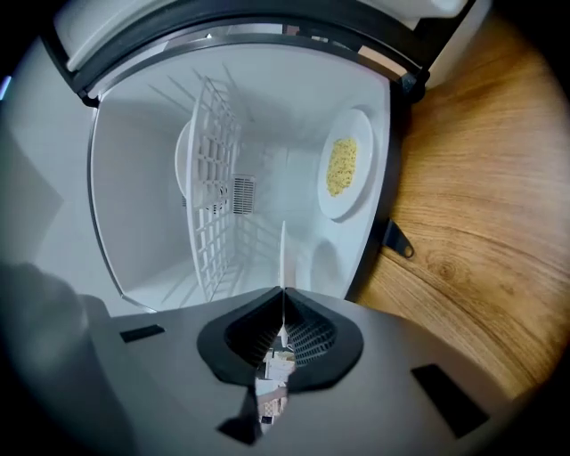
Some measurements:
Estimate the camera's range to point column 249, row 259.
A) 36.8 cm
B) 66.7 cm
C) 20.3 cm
A) 36.8 cm

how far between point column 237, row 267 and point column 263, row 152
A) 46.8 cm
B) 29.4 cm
B) 29.4 cm

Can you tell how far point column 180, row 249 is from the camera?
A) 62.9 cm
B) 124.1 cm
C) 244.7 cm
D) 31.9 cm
D) 31.9 cm

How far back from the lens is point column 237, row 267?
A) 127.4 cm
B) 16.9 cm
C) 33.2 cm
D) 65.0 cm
C) 33.2 cm

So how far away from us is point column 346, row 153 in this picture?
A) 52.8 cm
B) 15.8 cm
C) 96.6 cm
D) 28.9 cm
B) 15.8 cm

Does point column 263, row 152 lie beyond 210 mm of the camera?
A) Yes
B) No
A) Yes

